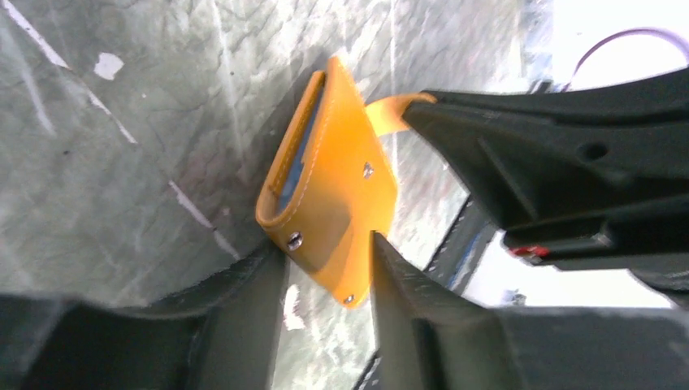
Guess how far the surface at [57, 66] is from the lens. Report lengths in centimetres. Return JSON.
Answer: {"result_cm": 8.6}
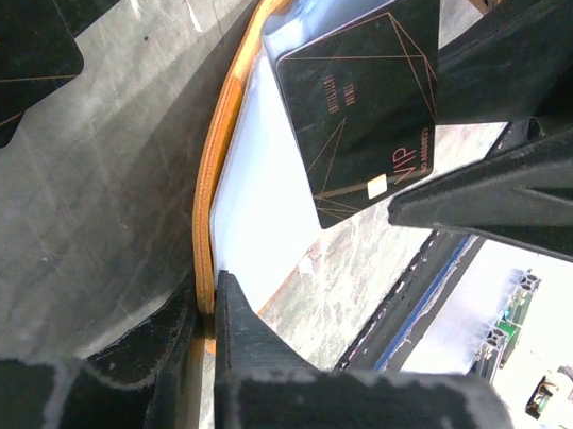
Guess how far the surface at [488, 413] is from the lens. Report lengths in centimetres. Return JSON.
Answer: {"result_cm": 3.3}
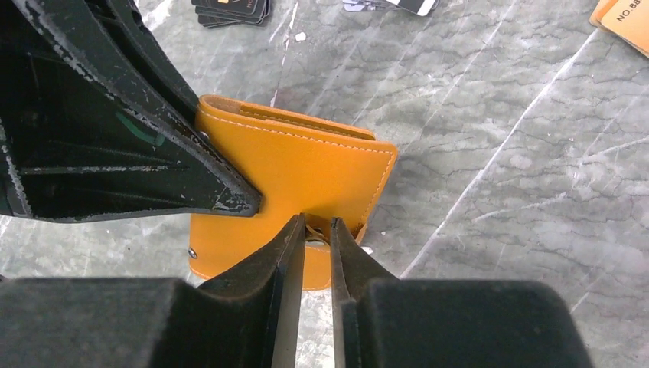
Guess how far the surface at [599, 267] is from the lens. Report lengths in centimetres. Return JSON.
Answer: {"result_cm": 16.3}
